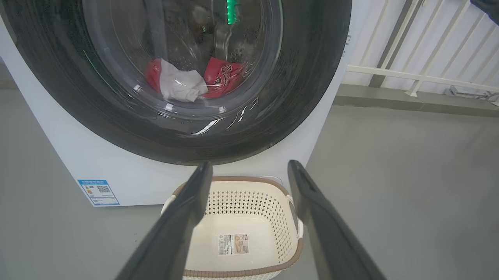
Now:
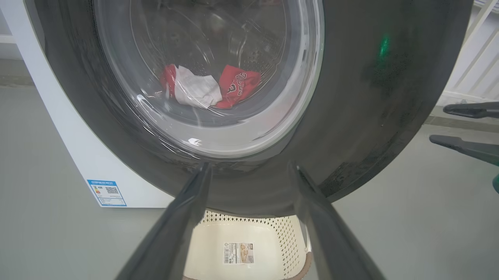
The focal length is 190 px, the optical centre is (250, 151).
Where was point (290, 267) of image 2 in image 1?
[284, 254]
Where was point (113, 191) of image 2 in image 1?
[105, 189]
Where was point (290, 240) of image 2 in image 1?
[283, 228]
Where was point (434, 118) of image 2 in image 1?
[423, 104]
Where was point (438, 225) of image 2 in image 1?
[428, 208]
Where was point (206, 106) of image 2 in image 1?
[192, 100]
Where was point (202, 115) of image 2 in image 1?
[188, 109]
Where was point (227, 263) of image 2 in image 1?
[222, 254]
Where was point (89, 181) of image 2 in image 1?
[79, 181]
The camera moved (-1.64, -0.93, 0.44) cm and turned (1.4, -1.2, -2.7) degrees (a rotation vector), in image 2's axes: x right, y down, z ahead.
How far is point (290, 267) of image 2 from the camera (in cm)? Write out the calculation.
Same point in image 1: (284, 254)
Lens distortion: small
Corrected for the turn = (284, 254) rotated by (-1.4, 1.2, 2.7) degrees = (284, 262)
Parallax in x = 284 - 290 = -6 px, too small to triangulate
Depth by eye: about 45.3 cm
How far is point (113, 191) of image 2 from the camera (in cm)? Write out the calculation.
Same point in image 1: (105, 189)
Lens distortion: small
Corrected for the turn = (105, 189) rotated by (-1.4, 1.2, 2.7) degrees = (109, 186)
Parallax in y = 186 - 191 = -5 px, too small to triangulate
Depth by eye: about 49.3 cm
